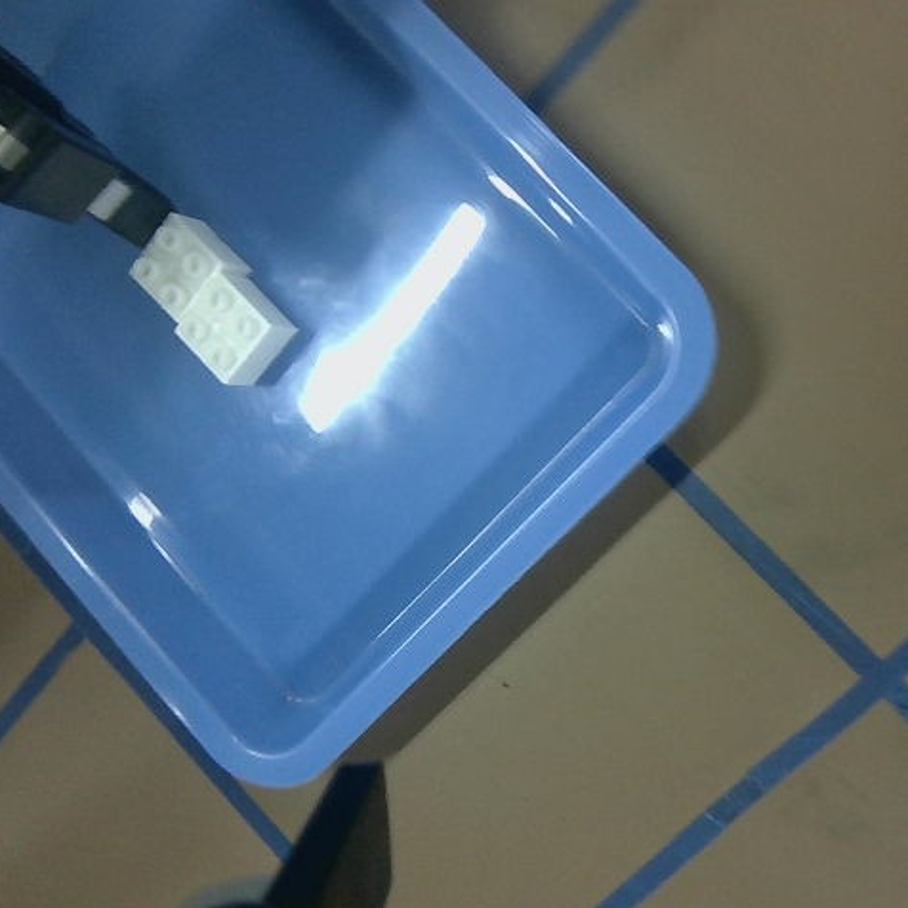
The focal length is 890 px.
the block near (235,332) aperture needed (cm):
3.9
